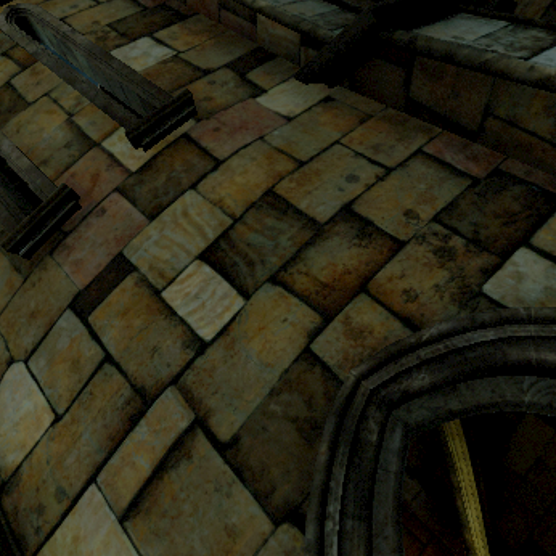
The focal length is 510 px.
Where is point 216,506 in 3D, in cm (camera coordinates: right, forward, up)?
(-25, 230, -94)

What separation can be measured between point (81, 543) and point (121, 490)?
295mm

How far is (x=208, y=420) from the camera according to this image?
2.46 metres

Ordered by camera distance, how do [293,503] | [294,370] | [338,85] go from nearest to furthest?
[293,503] < [294,370] < [338,85]

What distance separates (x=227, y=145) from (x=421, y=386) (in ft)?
6.49

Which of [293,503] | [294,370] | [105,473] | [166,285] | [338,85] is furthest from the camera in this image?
[338,85]

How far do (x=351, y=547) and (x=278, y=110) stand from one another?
264 centimetres

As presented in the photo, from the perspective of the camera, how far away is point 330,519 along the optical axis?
6.73 ft

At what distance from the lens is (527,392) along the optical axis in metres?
2.23

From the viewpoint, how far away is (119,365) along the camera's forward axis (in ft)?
9.11

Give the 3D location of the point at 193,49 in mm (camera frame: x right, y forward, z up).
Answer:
(-686, 4083, 1886)

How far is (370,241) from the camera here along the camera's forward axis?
2629mm

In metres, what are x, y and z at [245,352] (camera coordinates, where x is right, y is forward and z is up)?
(-0.15, 2.53, -0.34)

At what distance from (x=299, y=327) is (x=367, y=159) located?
1.17 metres

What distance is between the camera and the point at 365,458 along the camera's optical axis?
2.11 m

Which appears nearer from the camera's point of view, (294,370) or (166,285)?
(294,370)

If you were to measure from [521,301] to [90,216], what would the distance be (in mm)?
2559

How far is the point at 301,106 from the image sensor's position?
3.48 m

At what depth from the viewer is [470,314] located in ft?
7.21

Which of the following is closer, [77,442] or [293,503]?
[293,503]

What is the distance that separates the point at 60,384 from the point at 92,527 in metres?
0.75

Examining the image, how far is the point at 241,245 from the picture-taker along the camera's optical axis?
2.84 m
